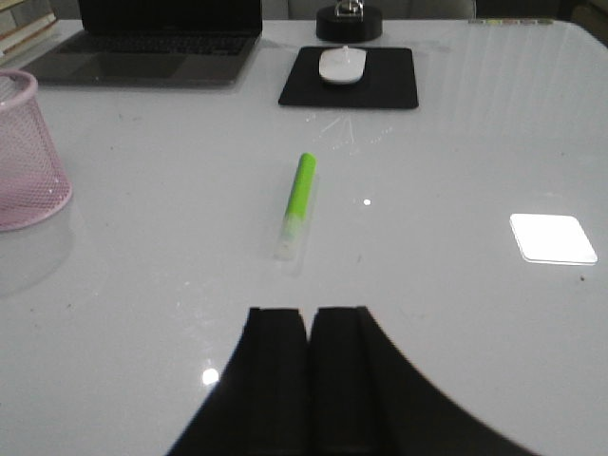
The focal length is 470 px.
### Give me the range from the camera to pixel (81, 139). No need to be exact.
0.50 meters

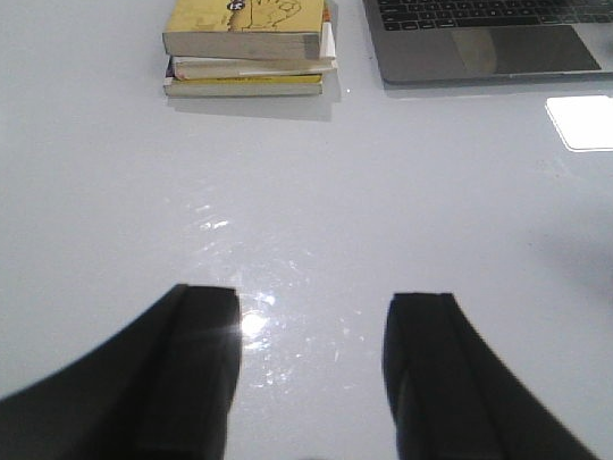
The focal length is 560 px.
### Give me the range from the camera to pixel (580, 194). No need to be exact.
0.45 meters

